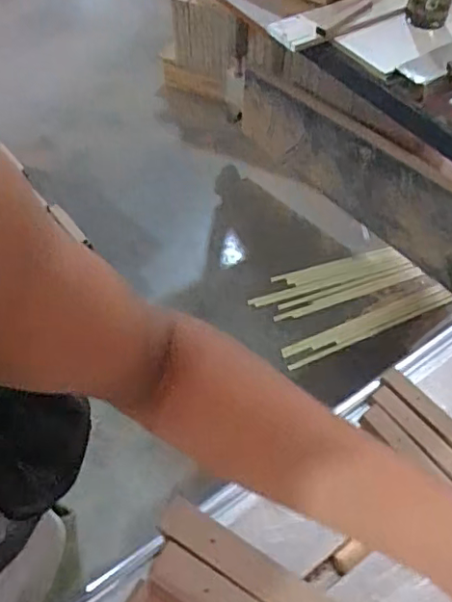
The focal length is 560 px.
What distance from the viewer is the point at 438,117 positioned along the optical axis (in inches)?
38.91

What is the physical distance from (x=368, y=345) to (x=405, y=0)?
35.41 inches

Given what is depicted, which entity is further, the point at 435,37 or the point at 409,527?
the point at 435,37

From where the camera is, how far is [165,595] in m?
0.42

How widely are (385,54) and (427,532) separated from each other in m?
1.03

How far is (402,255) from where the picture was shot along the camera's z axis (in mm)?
1736

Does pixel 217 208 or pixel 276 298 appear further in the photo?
pixel 217 208

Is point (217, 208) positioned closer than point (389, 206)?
No

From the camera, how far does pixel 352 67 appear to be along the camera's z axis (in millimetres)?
1069

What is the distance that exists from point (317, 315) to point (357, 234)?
317mm

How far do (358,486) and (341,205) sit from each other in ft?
5.11

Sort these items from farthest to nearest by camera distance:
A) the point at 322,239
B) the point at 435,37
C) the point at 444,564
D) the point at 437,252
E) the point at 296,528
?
the point at 322,239
the point at 437,252
the point at 435,37
the point at 296,528
the point at 444,564

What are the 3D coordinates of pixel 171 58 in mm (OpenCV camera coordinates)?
(-215, -956, 2118)

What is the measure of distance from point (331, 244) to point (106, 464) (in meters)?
0.93

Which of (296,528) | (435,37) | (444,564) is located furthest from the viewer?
(435,37)

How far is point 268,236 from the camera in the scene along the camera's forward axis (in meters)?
1.82

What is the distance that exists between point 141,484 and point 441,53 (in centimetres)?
117.4

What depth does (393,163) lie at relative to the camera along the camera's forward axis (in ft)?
5.22

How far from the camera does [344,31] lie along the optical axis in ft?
3.53

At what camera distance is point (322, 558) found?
1.731 feet

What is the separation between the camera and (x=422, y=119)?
3.355 feet

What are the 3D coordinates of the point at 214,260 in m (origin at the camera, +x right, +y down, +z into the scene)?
(-0.037, -0.135, 1.809)

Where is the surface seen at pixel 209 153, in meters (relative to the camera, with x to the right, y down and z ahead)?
(-0.065, -0.593, 2.196)
